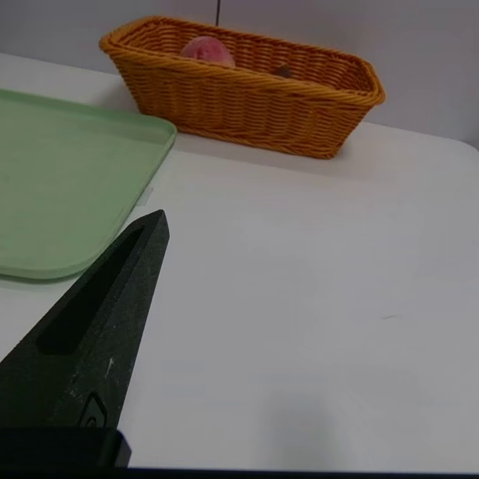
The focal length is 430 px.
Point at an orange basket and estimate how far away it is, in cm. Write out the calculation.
Location: (294, 115)
Endpoints: (114, 62), (366, 112)
Size in the image = √((366 - 114)² + (112 - 62)²) = 257 px
Real size ≈ 25.2 cm
Depth = focal length × real size / size in the image = 430 × 25.2 / 257 = 42.2 cm
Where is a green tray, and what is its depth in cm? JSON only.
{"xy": [7, 171], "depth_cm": 34.3}
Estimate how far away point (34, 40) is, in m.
0.578
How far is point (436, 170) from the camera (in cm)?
52.6
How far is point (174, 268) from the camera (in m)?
0.295
